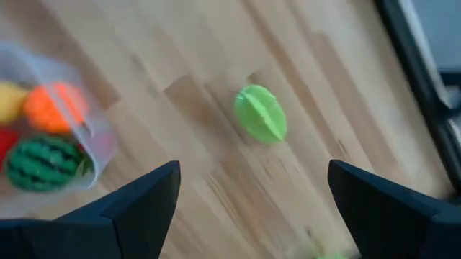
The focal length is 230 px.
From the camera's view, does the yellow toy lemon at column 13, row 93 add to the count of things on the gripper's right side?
no
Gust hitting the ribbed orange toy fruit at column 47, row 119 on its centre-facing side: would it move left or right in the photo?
left
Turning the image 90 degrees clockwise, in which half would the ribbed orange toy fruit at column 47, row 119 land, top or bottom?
top
